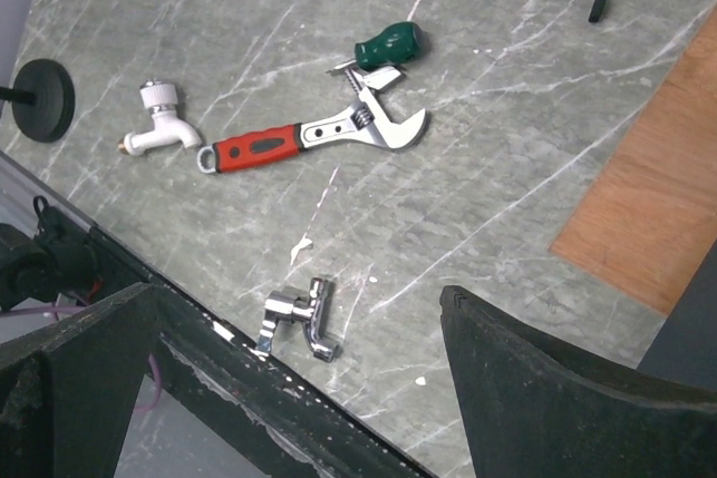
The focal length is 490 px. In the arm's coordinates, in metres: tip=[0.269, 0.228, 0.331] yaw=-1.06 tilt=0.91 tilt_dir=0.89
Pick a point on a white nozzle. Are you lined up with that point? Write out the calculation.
White nozzle: pixel (172, 132)
Going straight down, the gripper lands at: (464, 235)
Error right in the picture: about -0.310 m
Error up in the picture: about 0.110 m
Picture right, in the arm's axes = (cos(yaw), sin(yaw)) = (cos(-1.06), sin(-1.06)) = (0.489, -0.872)
Picture up, in the arm's axes = (-sin(yaw), cos(yaw)) = (0.872, 0.489)
Move = error right * picture right + error up * picture up = -0.310 * (0.489, -0.872) + 0.110 * (0.872, 0.489) = (-0.056, 0.324) m
Target = tip + move = (0.269, 0.228) + (-0.056, 0.324) = (0.213, 0.552) m
Length of the move = sqrt((-0.056)^2 + 0.324^2) = 0.329 m
Lined up (within 0.02 m)? 0.329 >= 0.02, so no
